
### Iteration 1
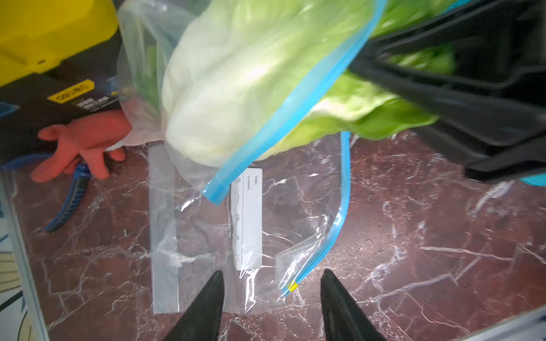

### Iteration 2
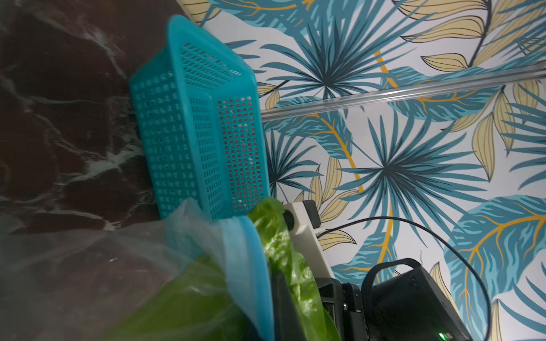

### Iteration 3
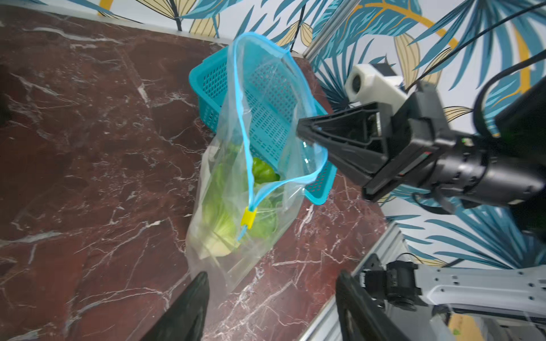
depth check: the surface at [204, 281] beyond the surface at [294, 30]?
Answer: nope
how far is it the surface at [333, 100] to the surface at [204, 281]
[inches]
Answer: approximately 33.7 inches
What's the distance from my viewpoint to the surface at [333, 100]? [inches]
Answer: approximately 32.3 inches
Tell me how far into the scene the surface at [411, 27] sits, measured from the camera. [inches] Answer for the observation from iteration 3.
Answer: approximately 22.9 inches
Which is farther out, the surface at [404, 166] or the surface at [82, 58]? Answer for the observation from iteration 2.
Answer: the surface at [404, 166]
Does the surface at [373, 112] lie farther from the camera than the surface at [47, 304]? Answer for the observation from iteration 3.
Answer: nope
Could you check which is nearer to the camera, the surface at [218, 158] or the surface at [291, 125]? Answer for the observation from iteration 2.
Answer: the surface at [218, 158]
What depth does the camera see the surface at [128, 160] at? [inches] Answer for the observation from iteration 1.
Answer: approximately 12.1 inches
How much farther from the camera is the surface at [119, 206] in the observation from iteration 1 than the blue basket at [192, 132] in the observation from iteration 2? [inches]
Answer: 3.9 inches
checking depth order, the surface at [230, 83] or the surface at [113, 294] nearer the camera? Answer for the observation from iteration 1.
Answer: the surface at [230, 83]
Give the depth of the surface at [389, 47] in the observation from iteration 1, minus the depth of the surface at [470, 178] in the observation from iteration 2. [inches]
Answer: -20.3 inches
